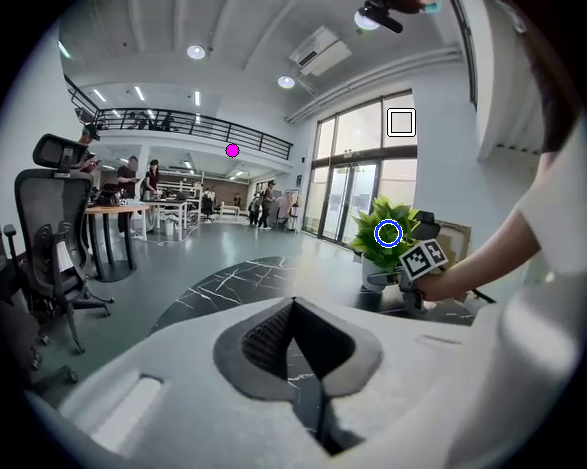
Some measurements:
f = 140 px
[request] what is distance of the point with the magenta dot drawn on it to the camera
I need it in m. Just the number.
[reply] 4.09
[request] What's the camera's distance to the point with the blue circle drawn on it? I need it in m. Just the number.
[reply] 0.33
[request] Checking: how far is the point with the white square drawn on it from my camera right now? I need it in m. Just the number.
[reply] 2.39
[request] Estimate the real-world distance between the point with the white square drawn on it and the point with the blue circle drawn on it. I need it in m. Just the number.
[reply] 4.24
